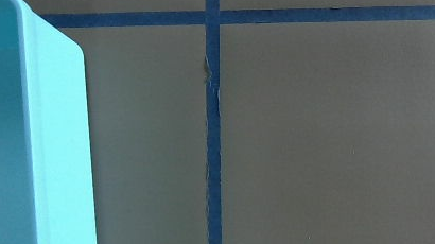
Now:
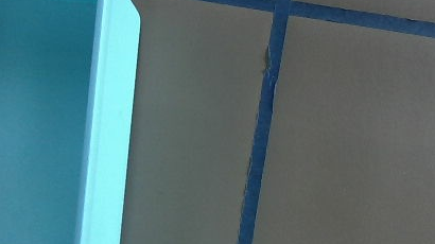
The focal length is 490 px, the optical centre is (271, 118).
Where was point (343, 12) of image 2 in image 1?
[269, 12]
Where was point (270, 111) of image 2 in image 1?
[217, 117]
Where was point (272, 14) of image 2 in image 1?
[204, 26]
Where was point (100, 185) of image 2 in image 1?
[55, 209]
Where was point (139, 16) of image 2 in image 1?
[82, 51]
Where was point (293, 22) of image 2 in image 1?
[225, 30]
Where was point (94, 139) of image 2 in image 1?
[38, 167]
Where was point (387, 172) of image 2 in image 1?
[338, 155]
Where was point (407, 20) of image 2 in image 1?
[331, 9]
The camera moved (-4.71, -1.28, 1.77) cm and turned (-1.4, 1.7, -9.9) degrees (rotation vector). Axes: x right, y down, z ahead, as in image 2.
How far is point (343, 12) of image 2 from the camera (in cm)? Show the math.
Same point in image 1: (269, 12)
Lens distortion: small
Without the rotation = (269, 12) rotated by (1.4, -1.7, 9.9) degrees = (274, -1)
Disparity in x = 274 − 343 = -69 px
Pixels from centre = 274 − 271 = 3 px
Depth = (focal length × move right − pixels from centre × move ahead) / disparity = (490 × (-4.71) − 3 × 1.77) / (-69) = (-2307.9 − 5.31) / (-69) = -2313.21 / (-69) = 33.5 cm
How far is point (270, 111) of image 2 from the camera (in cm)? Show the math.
Same point in image 1: (217, 117)
Lens distortion: small
Without the rotation = (217, 117) rotated by (1.4, -1.7, 9.9) degrees = (204, 94)
Disparity in x = 204 − 270 = -66 px
Pixels from centre = 204 − 271 = -67 px
Depth = (focal length × move right − pixels from centre × move ahead) / disparity = (490 × (-4.71) − (-67) × 1.77) / (-66) = (-2307.9 − (-118.59)) / (-66) = -2189.31 / (-66) = 33.2 cm
